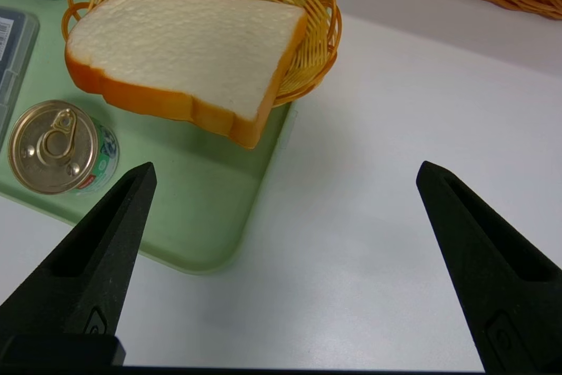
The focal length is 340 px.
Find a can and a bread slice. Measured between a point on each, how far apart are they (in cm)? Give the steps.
Can: pixel (62, 147), depth ≈ 23.6 cm
Bread slice: pixel (183, 57), depth ≈ 19.3 cm
Difference in the image plane ≈ 10.4 cm
Depth difference = 23.6 - 19.3 = 4.3 cm
Straight-line distance = √(difference in the image plane² + depth difference²) = √(10.4² + 4.3²) = 11.3 cm
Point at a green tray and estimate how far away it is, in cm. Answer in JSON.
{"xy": [209, 171], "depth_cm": 26.0}
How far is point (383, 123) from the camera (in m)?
0.253
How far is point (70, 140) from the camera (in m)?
0.234
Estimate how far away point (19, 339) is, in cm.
5.5
